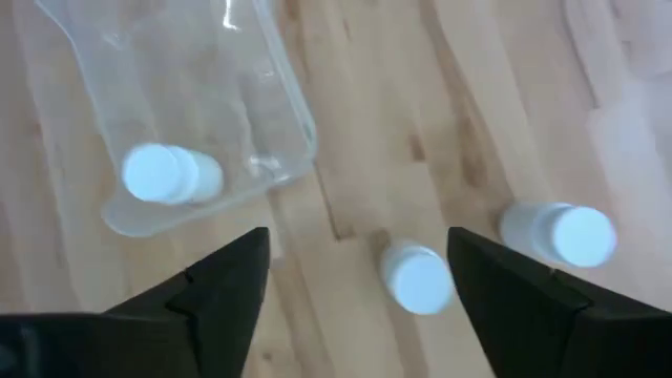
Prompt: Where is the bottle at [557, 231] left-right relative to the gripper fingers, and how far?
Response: Right: 11.9 centimetres

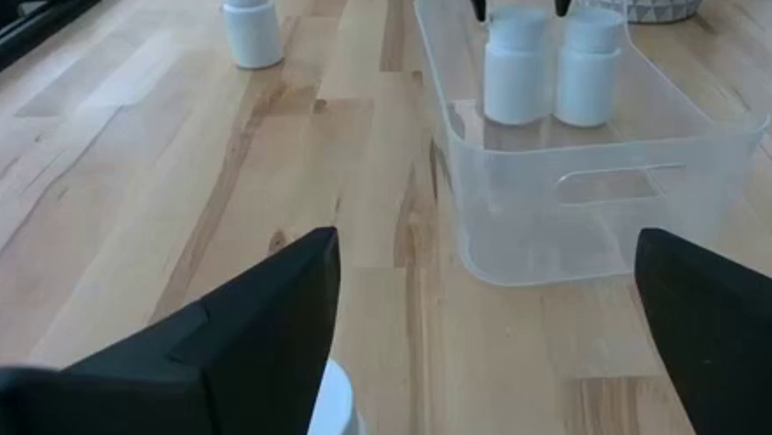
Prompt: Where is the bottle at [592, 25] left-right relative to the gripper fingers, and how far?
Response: Right: 8.5 centimetres

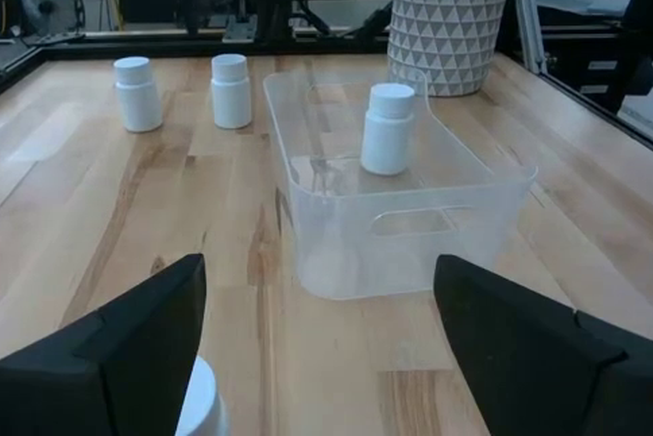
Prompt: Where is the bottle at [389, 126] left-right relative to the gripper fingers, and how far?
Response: Right: 8.1 centimetres

